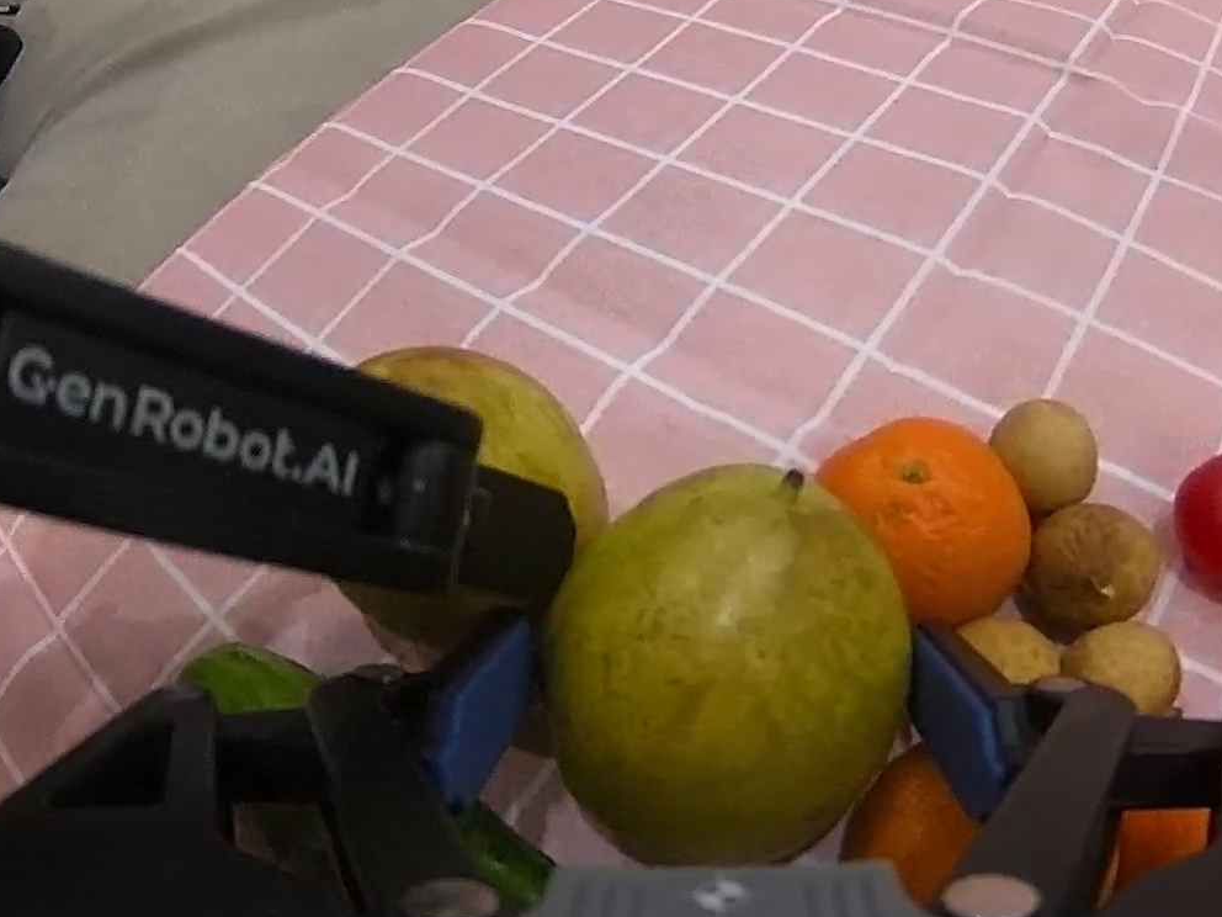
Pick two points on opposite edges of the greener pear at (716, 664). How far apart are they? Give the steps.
Real size ≈ 5.2 cm
Edges: (543, 664), (909, 664)
Apparent size = 909 - 543 = 366 px
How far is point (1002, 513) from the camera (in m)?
0.173
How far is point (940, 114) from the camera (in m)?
0.298
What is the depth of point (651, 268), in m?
0.265
